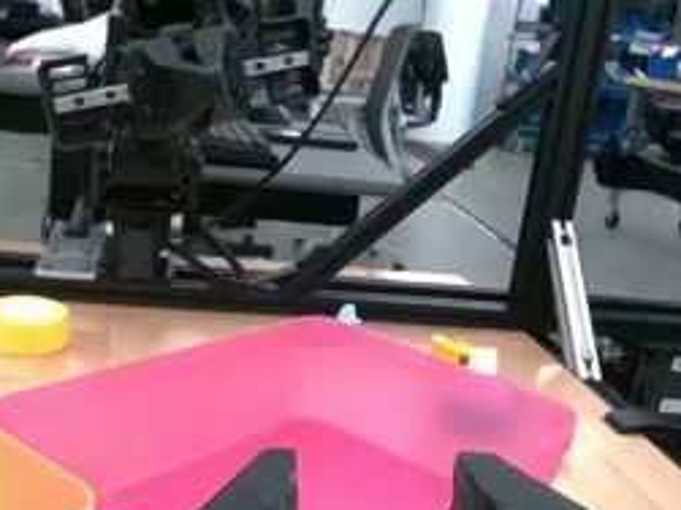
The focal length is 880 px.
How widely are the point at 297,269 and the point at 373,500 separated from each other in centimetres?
33.1

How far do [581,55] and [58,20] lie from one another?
85.1 centimetres

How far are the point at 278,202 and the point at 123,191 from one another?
15.49 inches

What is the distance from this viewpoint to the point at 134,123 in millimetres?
573

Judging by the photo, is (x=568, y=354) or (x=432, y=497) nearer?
(x=432, y=497)

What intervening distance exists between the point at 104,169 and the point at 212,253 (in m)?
0.14

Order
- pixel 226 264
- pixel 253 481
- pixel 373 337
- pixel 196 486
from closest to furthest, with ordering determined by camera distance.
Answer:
pixel 253 481
pixel 196 486
pixel 373 337
pixel 226 264

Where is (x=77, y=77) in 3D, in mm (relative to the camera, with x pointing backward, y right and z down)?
(-558, -168, -112)

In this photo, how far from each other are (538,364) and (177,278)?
0.32 m

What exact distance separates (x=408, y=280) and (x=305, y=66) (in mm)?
328

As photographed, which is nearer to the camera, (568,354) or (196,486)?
(196,486)

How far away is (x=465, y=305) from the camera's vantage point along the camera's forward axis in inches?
32.70

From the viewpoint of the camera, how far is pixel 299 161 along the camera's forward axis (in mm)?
1192

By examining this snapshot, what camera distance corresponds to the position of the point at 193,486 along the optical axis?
1.530 feet

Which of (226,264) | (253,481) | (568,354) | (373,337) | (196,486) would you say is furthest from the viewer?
(226,264)

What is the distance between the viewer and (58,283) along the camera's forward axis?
72.9 cm

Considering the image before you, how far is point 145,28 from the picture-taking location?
58.5 centimetres

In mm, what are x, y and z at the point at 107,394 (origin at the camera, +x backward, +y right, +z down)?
(-437, -119, 71)

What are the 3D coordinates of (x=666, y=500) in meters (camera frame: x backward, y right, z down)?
(-0.531, 0.196, 0.149)

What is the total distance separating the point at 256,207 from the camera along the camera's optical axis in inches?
43.44

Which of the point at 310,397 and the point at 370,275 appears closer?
the point at 310,397

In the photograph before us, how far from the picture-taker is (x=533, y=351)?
78.0cm

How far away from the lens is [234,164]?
42.96 inches
